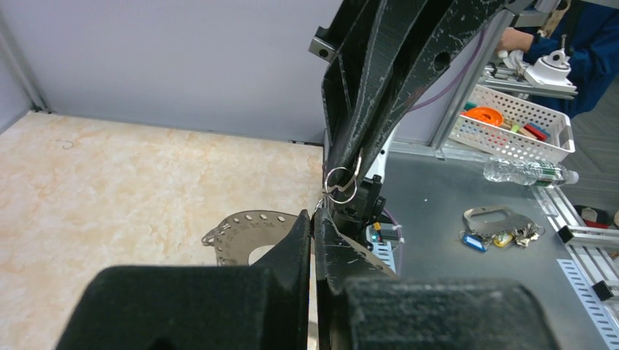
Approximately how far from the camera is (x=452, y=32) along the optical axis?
143mm

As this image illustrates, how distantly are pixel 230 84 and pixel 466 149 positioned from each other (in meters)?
0.63

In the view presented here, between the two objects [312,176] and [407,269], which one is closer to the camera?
[407,269]

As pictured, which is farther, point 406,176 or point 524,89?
point 524,89

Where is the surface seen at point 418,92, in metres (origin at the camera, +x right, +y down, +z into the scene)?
(0.051, -0.040, 0.153)

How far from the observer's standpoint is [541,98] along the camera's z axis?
118.7cm

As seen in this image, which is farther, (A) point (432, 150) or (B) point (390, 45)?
(A) point (432, 150)

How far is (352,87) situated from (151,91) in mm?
738

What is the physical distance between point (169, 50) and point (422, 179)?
642 millimetres

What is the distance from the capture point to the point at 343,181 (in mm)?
161

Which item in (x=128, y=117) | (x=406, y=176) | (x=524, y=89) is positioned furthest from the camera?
(x=524, y=89)

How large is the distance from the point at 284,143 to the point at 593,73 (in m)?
1.14

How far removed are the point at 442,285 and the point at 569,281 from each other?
74.5cm

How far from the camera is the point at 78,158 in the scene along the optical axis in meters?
0.65

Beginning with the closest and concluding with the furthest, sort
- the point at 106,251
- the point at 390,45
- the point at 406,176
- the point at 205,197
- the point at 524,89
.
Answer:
the point at 390,45
the point at 106,251
the point at 205,197
the point at 406,176
the point at 524,89

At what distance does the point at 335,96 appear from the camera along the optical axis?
0.19 metres

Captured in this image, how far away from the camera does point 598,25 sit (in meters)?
1.07

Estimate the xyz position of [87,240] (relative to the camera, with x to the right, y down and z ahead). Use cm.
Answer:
(-38.2, 11.0, 52.6)

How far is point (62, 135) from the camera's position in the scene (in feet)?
2.28

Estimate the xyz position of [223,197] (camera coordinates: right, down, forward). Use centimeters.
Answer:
(-18.1, 4.6, 62.8)

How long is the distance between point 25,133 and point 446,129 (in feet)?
3.19

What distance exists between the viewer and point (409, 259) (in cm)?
57.8

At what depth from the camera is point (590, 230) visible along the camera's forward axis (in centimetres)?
65.0
